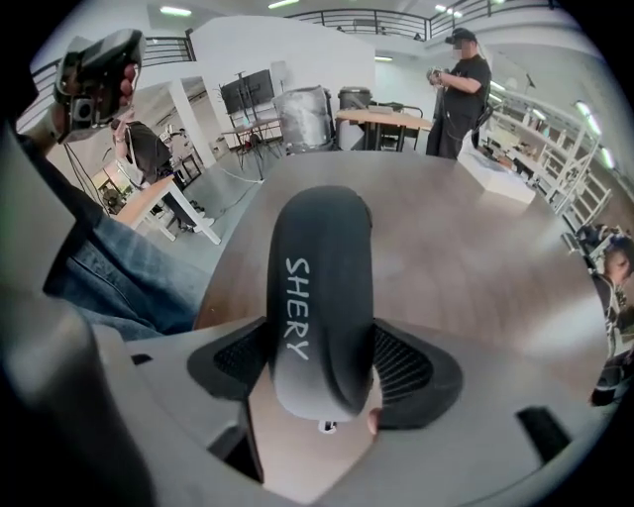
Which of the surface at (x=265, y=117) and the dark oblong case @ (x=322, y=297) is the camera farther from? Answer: The surface at (x=265, y=117)
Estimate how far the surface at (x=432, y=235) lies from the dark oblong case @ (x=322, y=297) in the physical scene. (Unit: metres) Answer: 0.223m
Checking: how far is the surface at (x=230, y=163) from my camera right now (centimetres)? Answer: 279.3cm
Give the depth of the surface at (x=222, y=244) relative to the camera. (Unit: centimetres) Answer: 131.0cm
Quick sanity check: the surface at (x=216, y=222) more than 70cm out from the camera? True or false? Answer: True
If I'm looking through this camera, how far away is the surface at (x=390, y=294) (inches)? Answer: 6.3in
